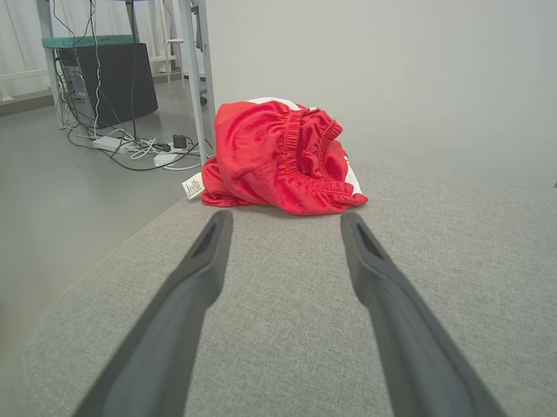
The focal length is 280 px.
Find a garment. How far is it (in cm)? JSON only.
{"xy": [279, 165], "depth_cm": 32.6}
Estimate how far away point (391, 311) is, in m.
0.07
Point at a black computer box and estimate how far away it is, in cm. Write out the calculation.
Pixel: (78, 58)
Edge pixels: (69, 90), (150, 74)
Apparent size = √((150 - 69)² + (90 - 74)²) = 83 px
Real size ≈ 48.3 cm
Depth = focal length × real size / apparent size = 280 × 48.3 / 83 = 162.9 cm
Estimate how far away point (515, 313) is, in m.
0.21
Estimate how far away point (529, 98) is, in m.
0.61
